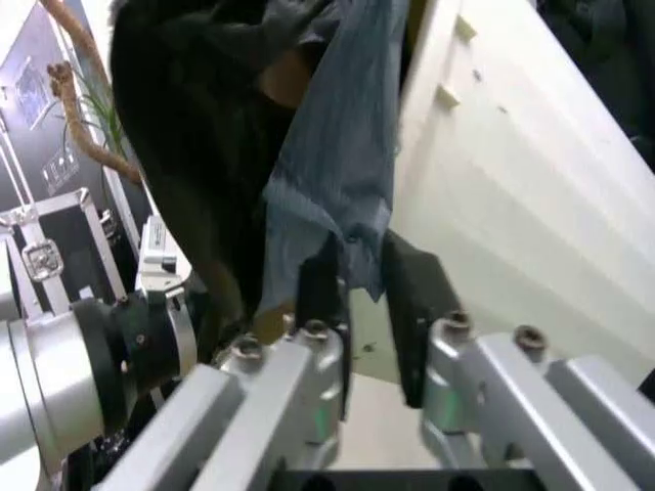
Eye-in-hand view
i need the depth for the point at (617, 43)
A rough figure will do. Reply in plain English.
The depth is 30 cm.
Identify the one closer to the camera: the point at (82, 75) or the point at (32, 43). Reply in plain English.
That's the point at (82, 75).
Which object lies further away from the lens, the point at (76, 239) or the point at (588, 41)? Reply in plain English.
I think the point at (76, 239).
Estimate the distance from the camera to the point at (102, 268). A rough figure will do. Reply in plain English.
The camera is 109 cm from the point at (102, 268).
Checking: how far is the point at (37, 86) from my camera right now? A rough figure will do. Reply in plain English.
Approximately 149 cm.
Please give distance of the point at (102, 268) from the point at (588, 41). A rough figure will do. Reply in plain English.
~127 cm
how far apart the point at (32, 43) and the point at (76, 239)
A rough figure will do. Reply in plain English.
Just about 89 cm.
